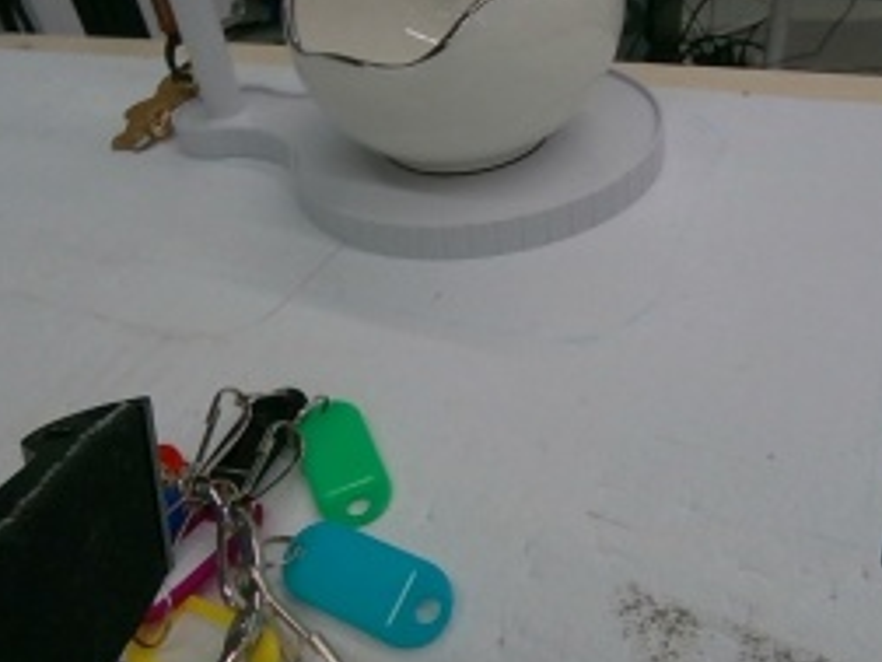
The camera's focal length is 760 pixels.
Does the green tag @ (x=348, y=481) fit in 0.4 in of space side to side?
nope

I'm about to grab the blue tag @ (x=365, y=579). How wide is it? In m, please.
I'd say 0.020 m.

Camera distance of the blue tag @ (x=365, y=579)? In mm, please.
187 mm.

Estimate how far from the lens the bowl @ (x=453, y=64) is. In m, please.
The bowl @ (x=453, y=64) sits about 0.257 m away.

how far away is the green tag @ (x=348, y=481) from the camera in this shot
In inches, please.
Around 8.3 in.

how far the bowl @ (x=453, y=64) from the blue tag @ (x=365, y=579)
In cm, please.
Close to 17.3 cm.

